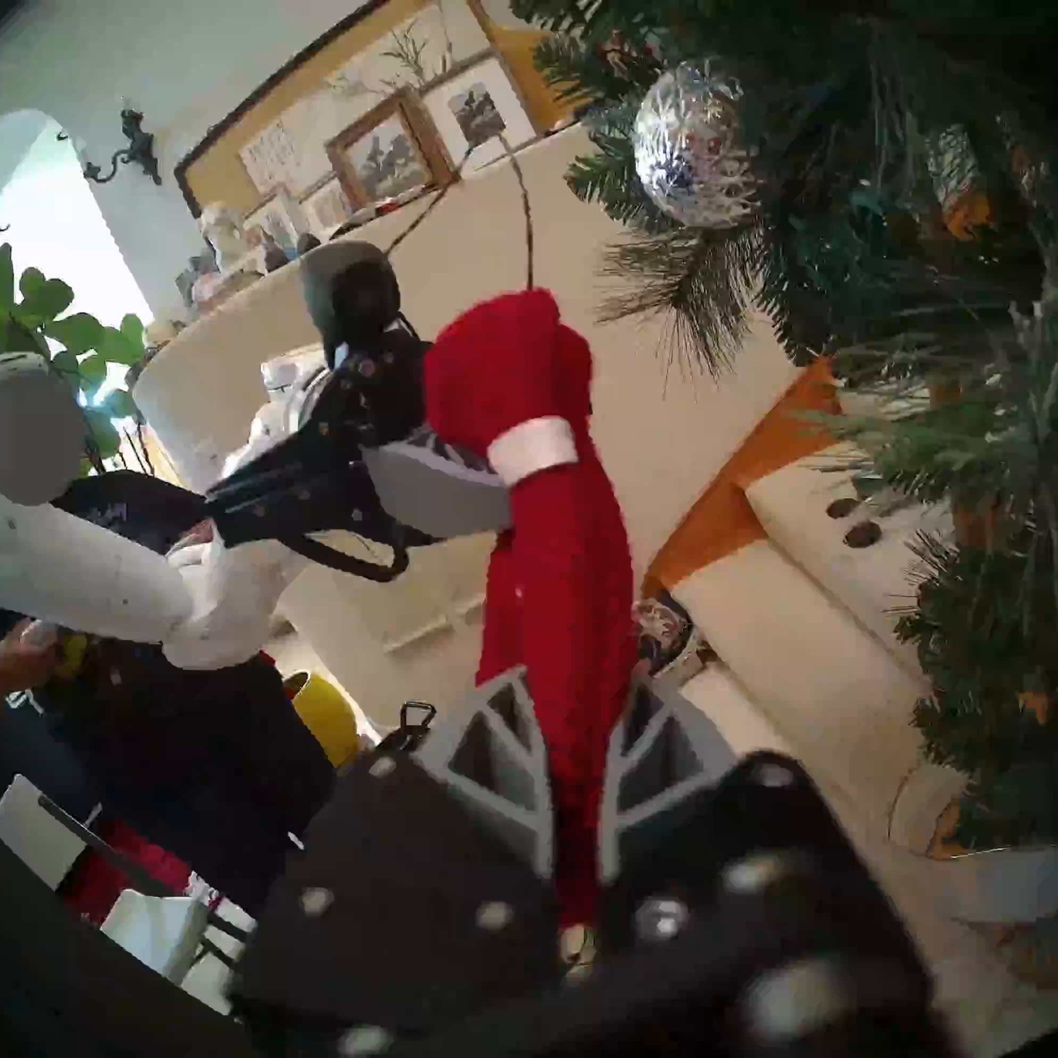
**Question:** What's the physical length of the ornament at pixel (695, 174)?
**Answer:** It's 71mm long.

